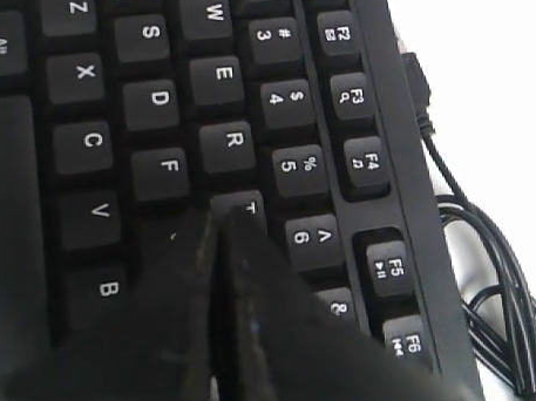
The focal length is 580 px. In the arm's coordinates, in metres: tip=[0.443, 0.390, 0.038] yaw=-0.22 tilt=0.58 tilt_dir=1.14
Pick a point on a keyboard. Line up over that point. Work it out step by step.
Keyboard: at (134, 42)
Where the gripper would land: (201, 274)
Gap right in the picture ≈ -0.019 m
Gap up in the picture ≈ 0.061 m
Picture right, in the arm's axes = (cos(yaw), sin(yaw)) = (cos(-0.22), sin(-0.22)) = (0.976, -0.218)
Picture up, in the arm's axes = (-sin(yaw), cos(yaw)) = (0.218, 0.976)
Move = gap right × picture right + gap up × picture up = -0.019 × (0.976, -0.218) + 0.061 × (0.218, 0.976) = (-0.005, 0.064) m
New position = tip + move = (0.443, 0.390) + (-0.005, 0.064) = (0.438, 0.454) m
Length of the move = √((-0.005)² + 0.064²) = 0.064 m
Already lined up (within 0.02 m)? 0.064 ≥ 0.02, so no
